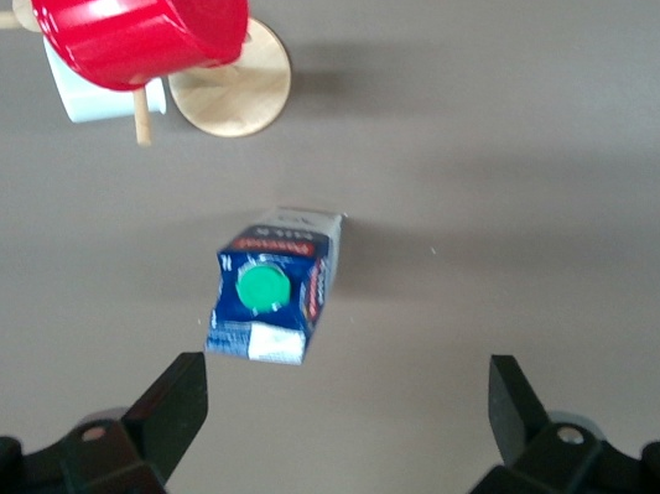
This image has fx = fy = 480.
- the milk at (275, 286) along-axis offset from fingertips: 16.2 centimeters
- side shift to align with the milk at (275, 286): 6.0 centimeters to the left
